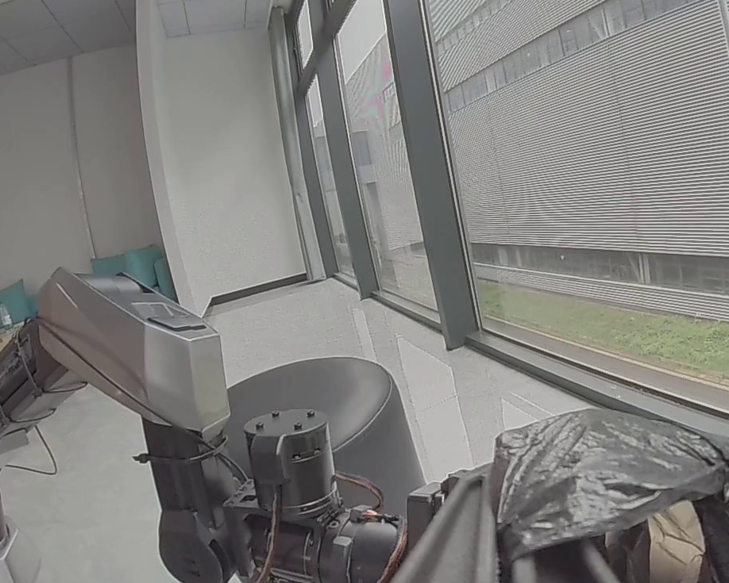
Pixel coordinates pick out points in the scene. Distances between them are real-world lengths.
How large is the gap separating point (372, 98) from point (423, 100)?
774mm

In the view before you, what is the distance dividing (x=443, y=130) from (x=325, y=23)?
1.76m

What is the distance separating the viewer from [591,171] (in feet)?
2.86

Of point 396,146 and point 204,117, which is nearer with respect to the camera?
point 396,146

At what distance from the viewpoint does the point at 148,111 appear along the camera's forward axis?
3.08 metres

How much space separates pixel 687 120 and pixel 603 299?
0.54 metres

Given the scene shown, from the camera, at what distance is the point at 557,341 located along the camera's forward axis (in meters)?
1.24

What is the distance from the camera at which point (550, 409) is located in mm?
1117

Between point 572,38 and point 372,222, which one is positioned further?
point 372,222

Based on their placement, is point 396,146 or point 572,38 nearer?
point 572,38

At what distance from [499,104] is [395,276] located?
1.51 metres

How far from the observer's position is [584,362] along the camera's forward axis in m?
1.14

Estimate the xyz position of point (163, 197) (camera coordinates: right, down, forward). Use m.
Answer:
(-1.593, -0.683, 3.178)

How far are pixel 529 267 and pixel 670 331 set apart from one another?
1.757ft

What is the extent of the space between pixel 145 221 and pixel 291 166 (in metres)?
1.45

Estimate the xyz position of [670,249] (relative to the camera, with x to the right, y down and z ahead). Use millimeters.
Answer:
(649, -82, 715)

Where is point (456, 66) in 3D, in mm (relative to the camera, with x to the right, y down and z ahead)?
(290, -799, 1308)

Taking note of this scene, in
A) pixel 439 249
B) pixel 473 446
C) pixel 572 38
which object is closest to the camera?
pixel 572 38

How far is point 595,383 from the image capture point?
3.494 feet

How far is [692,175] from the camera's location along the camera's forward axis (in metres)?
0.61

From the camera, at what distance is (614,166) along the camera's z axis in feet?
2.62

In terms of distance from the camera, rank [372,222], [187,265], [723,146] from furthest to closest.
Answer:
[187,265] > [372,222] > [723,146]

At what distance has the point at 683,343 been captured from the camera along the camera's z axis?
0.76 m
